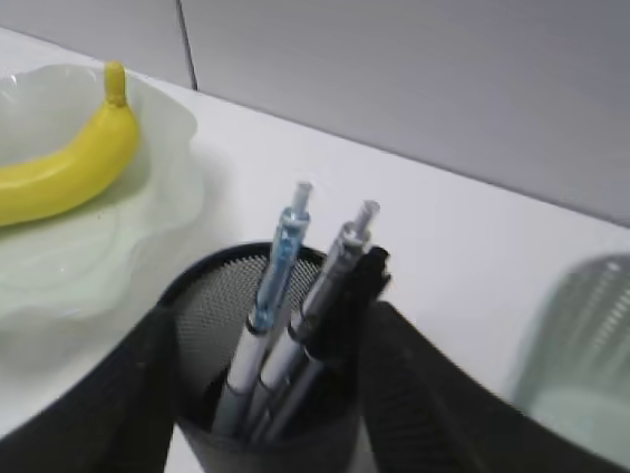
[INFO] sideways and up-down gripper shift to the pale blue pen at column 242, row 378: 0.009 m left and 0.051 m down
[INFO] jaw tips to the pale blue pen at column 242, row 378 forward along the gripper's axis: 0.054 m
